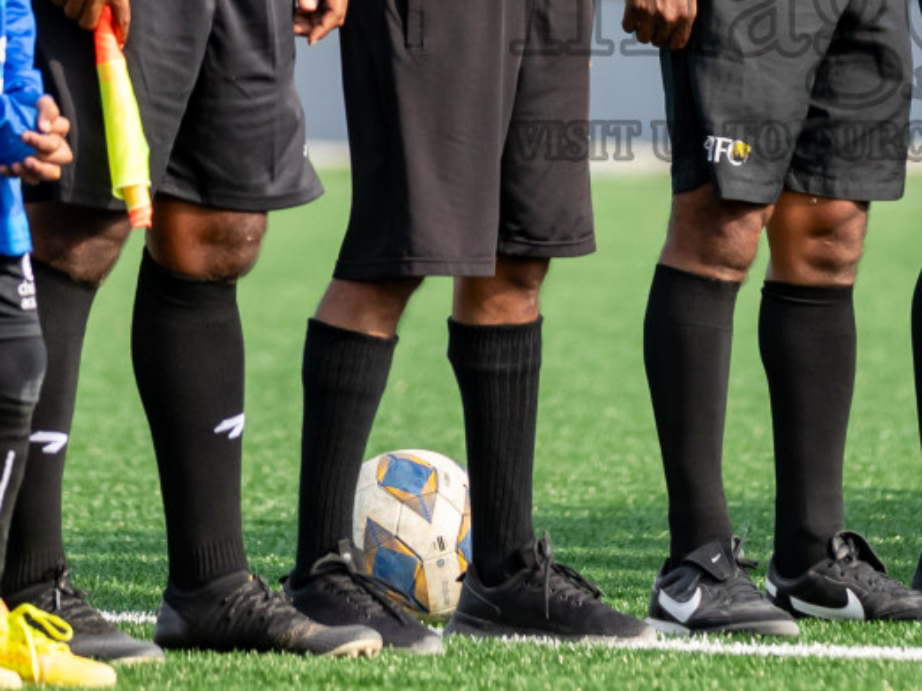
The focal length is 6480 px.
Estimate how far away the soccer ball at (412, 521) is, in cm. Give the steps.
Edge pixels: (420, 449), (420, 611)
Real size ≈ 32.0 cm
Size in pixels = 611 - 449 = 162 px
Depth = focal length × real size / size in pixels = 6480 × 32.0 / 162 = 1280.0 cm
